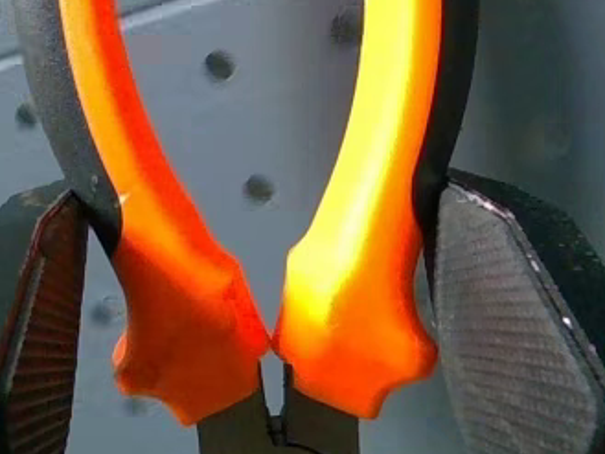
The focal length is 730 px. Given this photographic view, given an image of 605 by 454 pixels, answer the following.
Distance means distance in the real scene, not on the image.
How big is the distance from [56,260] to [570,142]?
3.69 inches

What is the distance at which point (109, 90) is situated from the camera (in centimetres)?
7.8

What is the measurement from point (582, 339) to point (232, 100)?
0.313 feet

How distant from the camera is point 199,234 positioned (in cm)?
8.5

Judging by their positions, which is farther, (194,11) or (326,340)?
(194,11)

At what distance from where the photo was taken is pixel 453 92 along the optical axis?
84 mm

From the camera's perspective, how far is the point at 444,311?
9.2 centimetres

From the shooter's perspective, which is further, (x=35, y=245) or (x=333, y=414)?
(x=333, y=414)

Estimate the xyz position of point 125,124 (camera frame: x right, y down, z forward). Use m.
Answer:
(-0.020, -0.012, 0.079)

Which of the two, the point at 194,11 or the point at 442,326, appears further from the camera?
the point at 194,11

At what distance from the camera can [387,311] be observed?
0.293 feet

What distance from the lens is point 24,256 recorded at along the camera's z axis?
0.071 meters

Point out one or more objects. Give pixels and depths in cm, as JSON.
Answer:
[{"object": "pliers", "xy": [383, 79], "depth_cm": 8.3}]

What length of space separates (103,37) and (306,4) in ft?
0.215

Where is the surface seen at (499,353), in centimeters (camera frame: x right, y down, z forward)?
(2.0, 1.3, 8.0)

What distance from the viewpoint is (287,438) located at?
9.5 centimetres

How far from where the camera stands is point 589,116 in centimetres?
13.0
